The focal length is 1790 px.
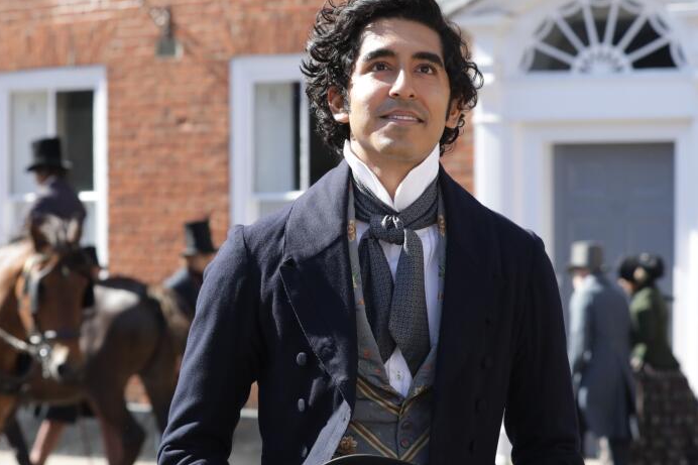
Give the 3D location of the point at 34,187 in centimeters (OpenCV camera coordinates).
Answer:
(-285, -41, 1626)

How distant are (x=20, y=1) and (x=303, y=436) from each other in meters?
13.2

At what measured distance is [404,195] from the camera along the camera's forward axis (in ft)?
10.9

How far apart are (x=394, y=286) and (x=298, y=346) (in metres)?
0.21

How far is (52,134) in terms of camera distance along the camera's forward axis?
15.8 m

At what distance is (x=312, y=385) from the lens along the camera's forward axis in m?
3.21

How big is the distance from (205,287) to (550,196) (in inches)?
408

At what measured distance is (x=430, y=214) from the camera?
3361 millimetres

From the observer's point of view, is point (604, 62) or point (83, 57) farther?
point (83, 57)

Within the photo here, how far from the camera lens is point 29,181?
16.3 m

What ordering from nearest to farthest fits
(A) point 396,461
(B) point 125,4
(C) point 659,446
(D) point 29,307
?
(A) point 396,461, (D) point 29,307, (C) point 659,446, (B) point 125,4

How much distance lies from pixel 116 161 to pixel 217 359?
40.2ft

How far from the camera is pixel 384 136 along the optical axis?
10.7ft

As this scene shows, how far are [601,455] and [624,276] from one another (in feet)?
4.68

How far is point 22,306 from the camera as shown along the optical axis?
10348 mm

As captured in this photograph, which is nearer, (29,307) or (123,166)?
(29,307)

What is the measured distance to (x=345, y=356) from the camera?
318 cm

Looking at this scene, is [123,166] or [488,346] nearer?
[488,346]

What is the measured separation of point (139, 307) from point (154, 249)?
3117 mm

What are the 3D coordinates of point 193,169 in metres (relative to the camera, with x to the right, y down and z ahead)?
(-1.31, -0.52, 15.03)

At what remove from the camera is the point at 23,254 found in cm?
1048

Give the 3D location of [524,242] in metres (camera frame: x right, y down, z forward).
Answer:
(0.33, 0.02, 3.40)

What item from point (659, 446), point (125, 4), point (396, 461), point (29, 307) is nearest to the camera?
point (396, 461)
